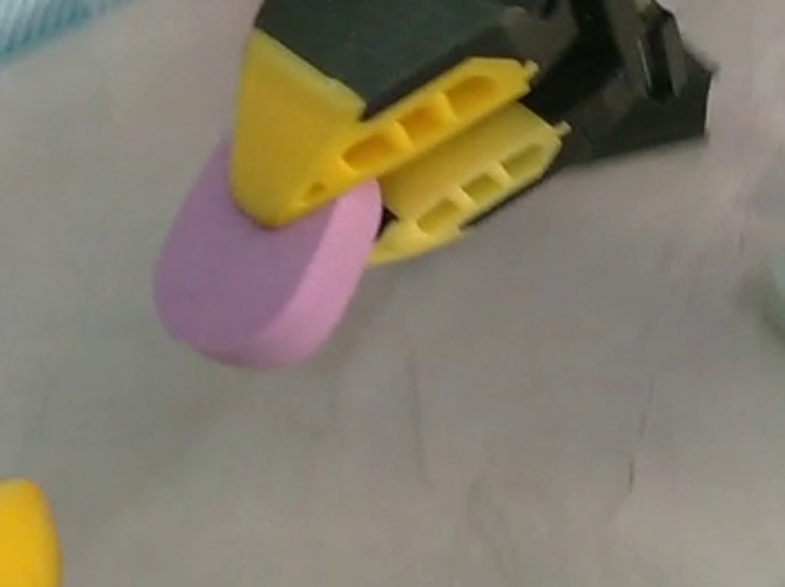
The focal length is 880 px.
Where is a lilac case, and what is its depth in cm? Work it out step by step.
Location: (261, 276)
Edge pixels: (168, 232), (355, 288)
Span in pixels = sqrt((355 - 168)^2 + (288 - 232)^2) = 195 px
Real span ≈ 4.4 cm
Distance from the camera = focal length * real span / span in pixels = 880 * 4.4 / 195 = 19.9 cm
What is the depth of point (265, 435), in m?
0.32
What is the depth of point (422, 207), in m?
0.20
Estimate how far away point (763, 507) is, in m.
0.29
